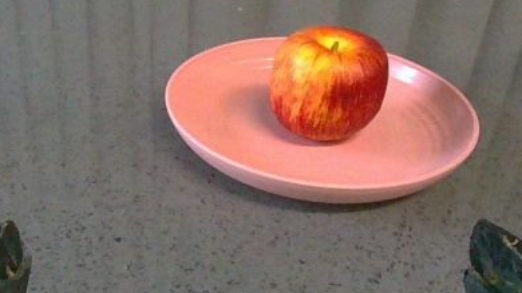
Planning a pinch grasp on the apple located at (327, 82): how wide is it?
Around 6.8 centimeters.
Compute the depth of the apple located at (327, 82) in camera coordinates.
Around 30.2 centimeters.
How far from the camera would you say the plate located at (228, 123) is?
Around 35.3 centimeters.
